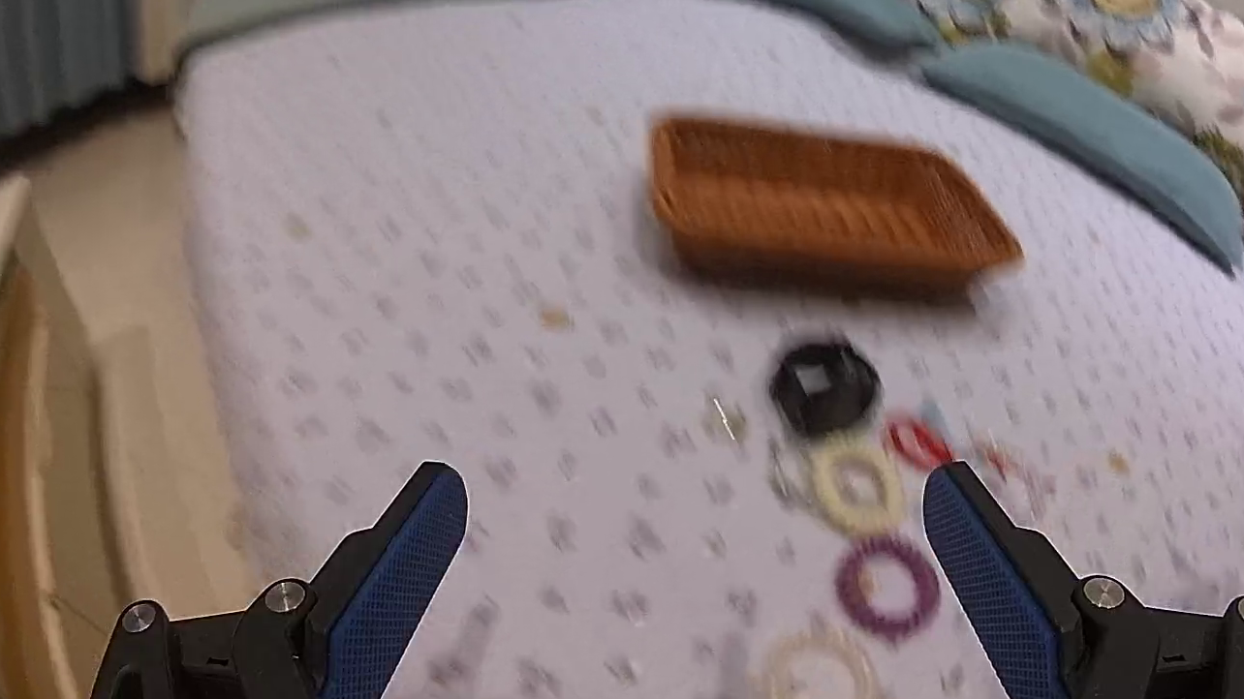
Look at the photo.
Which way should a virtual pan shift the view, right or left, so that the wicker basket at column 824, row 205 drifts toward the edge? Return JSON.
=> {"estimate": "left"}
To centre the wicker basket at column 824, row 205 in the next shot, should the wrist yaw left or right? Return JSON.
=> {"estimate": "right"}
